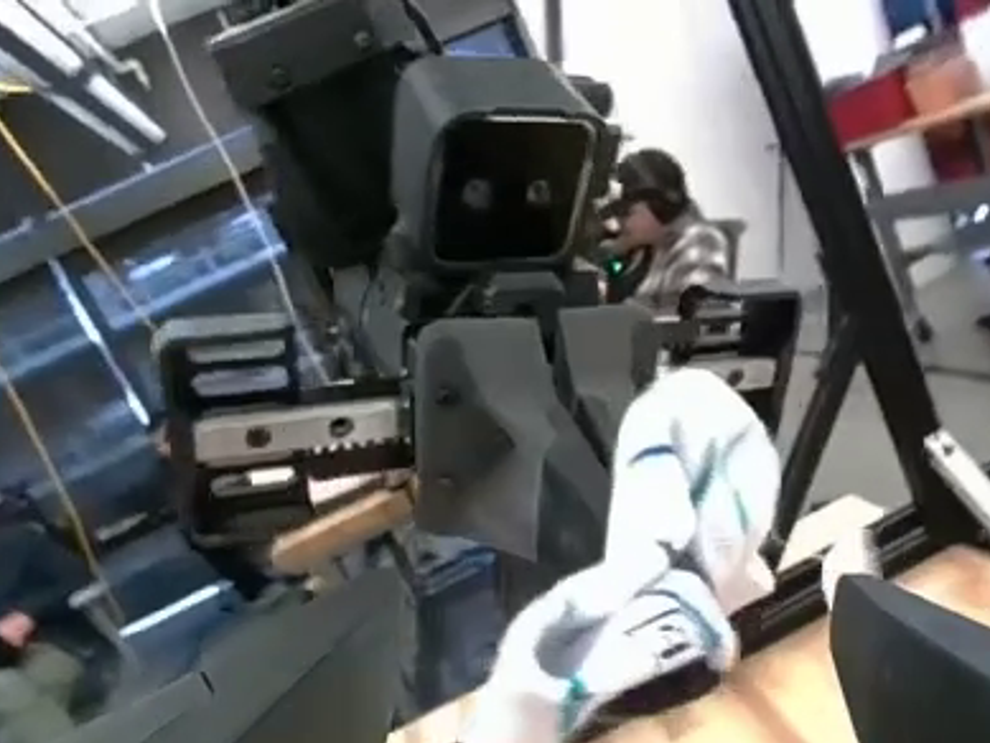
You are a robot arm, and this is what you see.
### What 3D move, in the hand's own frame, puts the fingertips on the cloth at (629,622) in centimeters? No need to be exact.
0 centimeters right; 1 centimeter down; 1 centimeter forward

